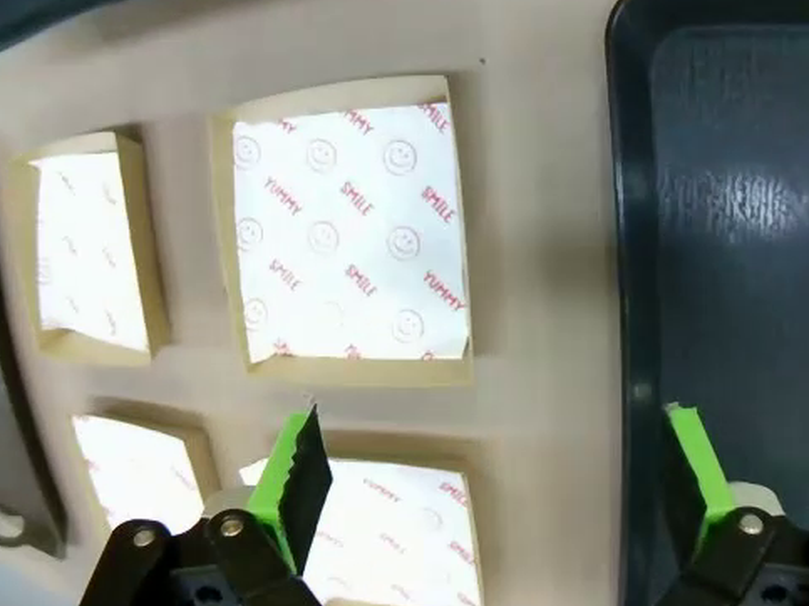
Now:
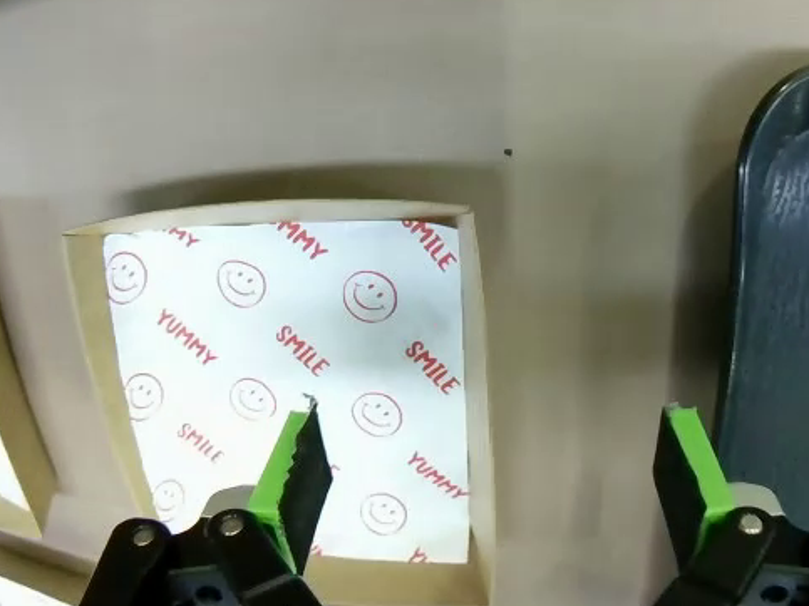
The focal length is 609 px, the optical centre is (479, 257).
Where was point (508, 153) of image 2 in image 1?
[483, 61]
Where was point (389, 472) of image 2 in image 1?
[411, 290]
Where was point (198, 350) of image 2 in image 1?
[290, 205]
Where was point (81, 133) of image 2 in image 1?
[223, 67]
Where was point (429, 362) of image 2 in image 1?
[436, 200]
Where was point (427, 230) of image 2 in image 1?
[432, 108]
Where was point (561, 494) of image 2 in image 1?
[532, 308]
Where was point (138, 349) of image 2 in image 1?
[249, 202]
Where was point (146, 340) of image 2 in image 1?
[255, 197]
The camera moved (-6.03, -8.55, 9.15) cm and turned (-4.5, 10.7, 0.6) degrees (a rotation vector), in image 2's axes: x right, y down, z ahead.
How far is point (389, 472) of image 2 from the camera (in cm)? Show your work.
In image 1: (411, 290)
Lens distortion: too large to triangulate
Depth by eye: about 21.2 cm
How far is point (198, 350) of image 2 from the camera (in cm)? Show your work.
In image 1: (290, 205)
Lens distortion: too large to triangulate
Depth by eye: about 20.2 cm
